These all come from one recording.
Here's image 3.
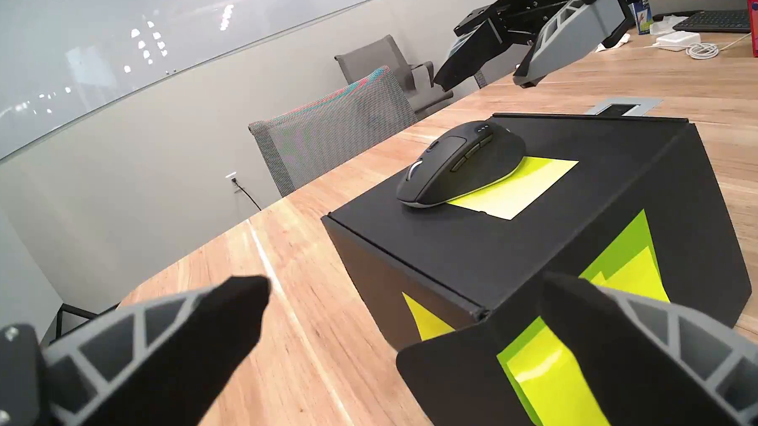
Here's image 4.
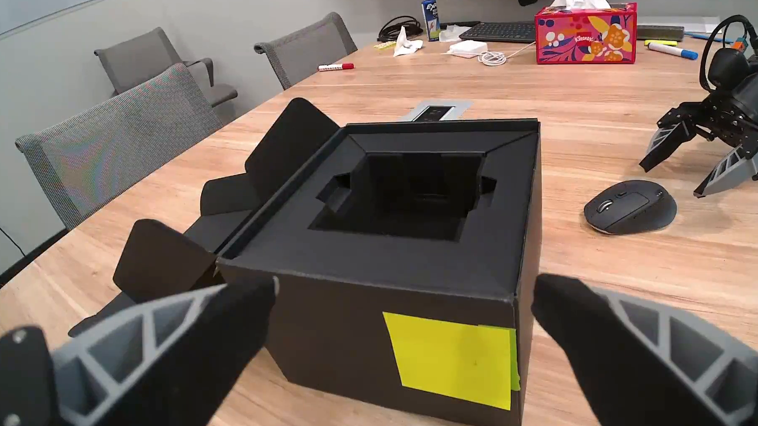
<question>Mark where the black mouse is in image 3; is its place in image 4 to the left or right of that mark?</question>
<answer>right</answer>
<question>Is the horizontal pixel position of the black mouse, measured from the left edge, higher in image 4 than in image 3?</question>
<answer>yes</answer>
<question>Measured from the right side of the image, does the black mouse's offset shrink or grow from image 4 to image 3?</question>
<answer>grow</answer>
